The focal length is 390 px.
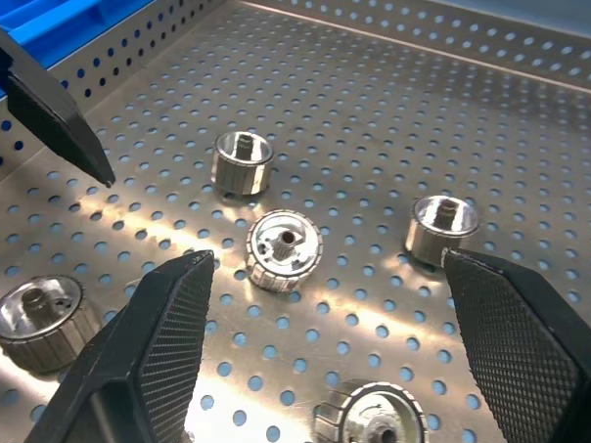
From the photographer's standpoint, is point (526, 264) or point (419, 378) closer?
point (419, 378)

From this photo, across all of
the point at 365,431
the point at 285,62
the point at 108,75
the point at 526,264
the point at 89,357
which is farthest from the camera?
the point at 285,62

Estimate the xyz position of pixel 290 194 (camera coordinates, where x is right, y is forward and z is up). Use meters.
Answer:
(-0.004, 0.259, 0.018)

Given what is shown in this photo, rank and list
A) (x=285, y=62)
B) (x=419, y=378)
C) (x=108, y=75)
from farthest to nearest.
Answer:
(x=285, y=62)
(x=108, y=75)
(x=419, y=378)

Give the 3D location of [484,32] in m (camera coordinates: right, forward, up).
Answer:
(0.184, 0.378, 0.184)

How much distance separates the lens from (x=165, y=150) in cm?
26.9

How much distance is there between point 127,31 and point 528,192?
326 millimetres

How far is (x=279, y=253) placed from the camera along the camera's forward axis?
0.645ft

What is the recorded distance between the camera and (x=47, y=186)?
23.8 centimetres

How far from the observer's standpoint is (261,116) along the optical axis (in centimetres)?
30.6

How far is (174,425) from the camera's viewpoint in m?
0.072

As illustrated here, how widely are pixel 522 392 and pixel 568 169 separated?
0.297 meters

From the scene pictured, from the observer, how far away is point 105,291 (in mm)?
201

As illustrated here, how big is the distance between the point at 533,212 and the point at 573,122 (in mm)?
136

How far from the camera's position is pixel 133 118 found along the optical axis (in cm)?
28.6

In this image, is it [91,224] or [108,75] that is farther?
[108,75]

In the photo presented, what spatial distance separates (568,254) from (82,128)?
287mm

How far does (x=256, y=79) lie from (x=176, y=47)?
0.089 meters

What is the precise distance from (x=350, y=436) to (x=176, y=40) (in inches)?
14.10

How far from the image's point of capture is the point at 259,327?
0.655 ft

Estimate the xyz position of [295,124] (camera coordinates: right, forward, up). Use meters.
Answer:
(0.000, 0.302, 0.075)

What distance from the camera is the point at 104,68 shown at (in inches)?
11.29

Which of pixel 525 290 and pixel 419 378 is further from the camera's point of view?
pixel 419 378
